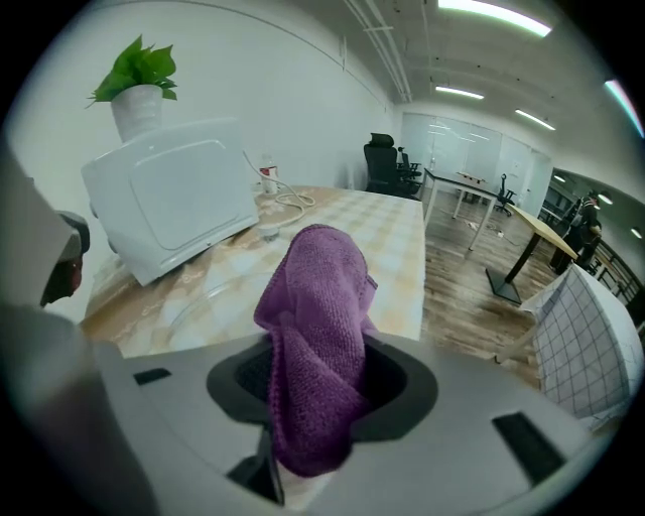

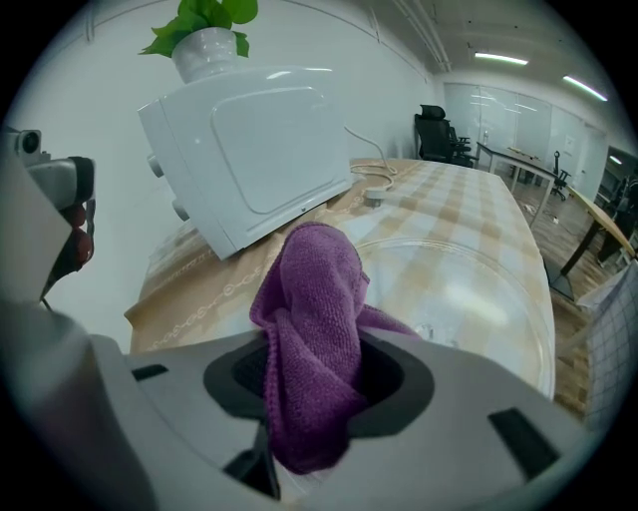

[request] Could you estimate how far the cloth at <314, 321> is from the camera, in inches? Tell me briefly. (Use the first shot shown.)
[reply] 2.7 inches from the camera.
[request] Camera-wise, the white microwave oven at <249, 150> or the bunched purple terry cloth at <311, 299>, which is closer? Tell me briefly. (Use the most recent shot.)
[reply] The bunched purple terry cloth is closer to the camera.
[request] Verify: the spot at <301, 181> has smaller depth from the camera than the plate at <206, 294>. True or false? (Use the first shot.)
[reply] False.
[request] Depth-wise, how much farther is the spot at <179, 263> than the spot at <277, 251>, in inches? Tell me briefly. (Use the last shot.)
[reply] by 2.3 inches
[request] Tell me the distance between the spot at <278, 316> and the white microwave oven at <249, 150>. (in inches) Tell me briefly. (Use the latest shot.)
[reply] I'd say 8.1 inches.
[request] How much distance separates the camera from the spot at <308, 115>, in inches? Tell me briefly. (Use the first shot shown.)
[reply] Depth: 47.6 inches.
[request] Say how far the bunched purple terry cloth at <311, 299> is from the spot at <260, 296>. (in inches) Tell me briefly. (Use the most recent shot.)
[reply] Estimated: 2.0 inches.
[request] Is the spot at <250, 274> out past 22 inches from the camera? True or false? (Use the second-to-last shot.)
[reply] False.
